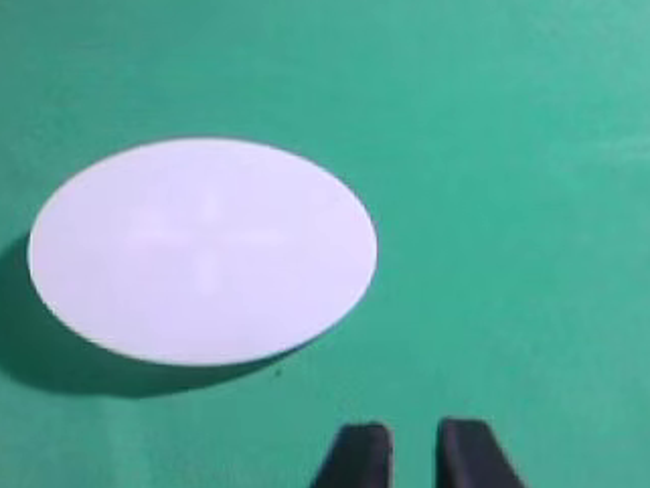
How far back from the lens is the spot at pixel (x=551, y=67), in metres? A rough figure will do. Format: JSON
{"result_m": 0.45}
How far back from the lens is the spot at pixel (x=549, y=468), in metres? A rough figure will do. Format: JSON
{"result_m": 0.28}
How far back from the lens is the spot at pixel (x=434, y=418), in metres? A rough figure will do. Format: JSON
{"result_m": 0.29}
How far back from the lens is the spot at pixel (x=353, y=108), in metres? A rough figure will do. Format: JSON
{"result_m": 0.43}
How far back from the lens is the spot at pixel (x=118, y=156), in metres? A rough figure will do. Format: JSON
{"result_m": 0.39}
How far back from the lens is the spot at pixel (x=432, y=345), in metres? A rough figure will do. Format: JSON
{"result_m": 0.32}
